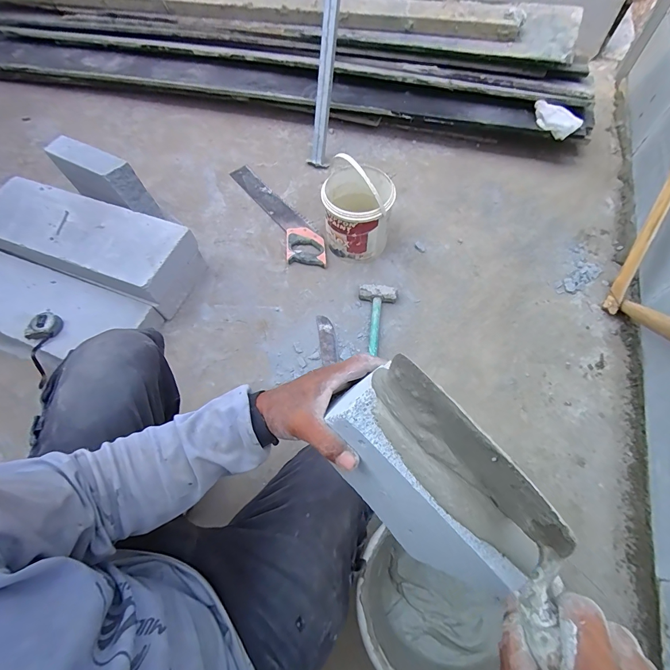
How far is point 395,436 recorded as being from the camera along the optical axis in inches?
10.59

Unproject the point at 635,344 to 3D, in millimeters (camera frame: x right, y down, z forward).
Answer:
(747, 24, 878)

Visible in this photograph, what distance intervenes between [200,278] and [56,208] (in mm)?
429

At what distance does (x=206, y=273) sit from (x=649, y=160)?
4.550ft

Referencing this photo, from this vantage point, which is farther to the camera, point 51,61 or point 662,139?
point 51,61

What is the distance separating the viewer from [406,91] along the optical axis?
1221 mm

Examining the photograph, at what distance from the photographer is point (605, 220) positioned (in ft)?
3.526

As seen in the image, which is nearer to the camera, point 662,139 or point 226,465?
point 226,465

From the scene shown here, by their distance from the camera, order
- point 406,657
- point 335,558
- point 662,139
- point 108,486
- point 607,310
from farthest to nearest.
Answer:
point 662,139
point 607,310
point 406,657
point 335,558
point 108,486

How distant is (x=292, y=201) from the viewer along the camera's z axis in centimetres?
114.9

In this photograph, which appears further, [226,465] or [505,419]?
[505,419]

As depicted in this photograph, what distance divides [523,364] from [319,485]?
2.036 feet

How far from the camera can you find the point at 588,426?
0.795 meters

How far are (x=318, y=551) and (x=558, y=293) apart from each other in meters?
0.894

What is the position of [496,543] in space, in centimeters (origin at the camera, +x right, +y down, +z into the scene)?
(12.0, 15.6, 26.3)

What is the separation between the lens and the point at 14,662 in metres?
0.170

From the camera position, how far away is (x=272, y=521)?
0.487 metres

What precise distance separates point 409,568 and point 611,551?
0.414 meters

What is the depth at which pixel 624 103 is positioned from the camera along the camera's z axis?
1.337 meters

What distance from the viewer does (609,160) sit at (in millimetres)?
1180

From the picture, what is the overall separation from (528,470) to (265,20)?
1640mm

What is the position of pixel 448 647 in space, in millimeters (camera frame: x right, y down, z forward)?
(181, 500, 564)

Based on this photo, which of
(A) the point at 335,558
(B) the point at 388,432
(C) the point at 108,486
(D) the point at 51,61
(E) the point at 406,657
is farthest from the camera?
(D) the point at 51,61
